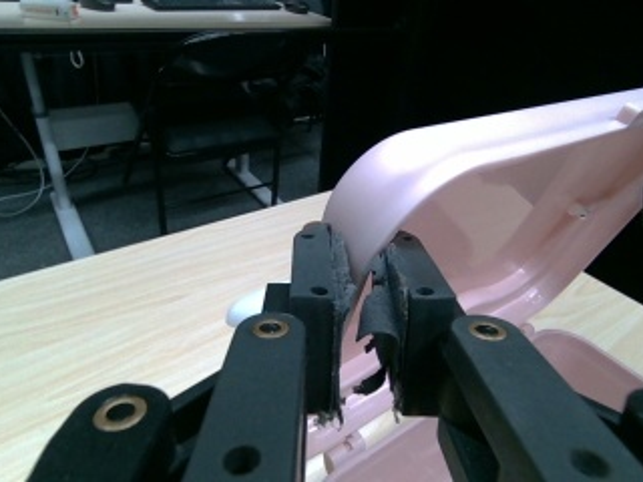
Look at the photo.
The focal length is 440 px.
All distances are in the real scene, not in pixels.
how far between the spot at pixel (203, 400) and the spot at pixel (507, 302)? 25.5 centimeters
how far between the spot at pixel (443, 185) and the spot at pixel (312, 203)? 56.0 centimeters
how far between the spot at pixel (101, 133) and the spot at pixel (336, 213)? 175.0 centimeters
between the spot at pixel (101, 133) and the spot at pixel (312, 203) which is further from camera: The spot at pixel (101, 133)
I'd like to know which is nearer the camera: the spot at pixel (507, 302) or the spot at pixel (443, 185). The spot at pixel (443, 185)
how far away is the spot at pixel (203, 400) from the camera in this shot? 6.8 centimeters
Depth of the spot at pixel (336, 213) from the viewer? 11.9 centimeters
